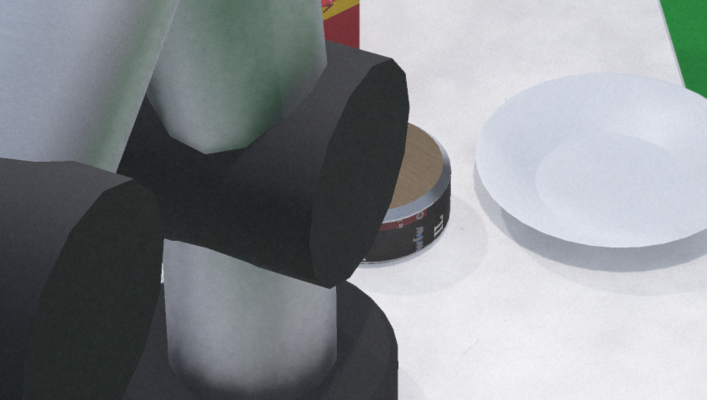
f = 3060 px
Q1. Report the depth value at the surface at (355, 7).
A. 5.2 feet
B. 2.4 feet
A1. A

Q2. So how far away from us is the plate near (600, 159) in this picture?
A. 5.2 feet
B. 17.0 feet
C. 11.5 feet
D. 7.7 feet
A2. A

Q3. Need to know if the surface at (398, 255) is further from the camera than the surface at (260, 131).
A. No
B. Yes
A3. B

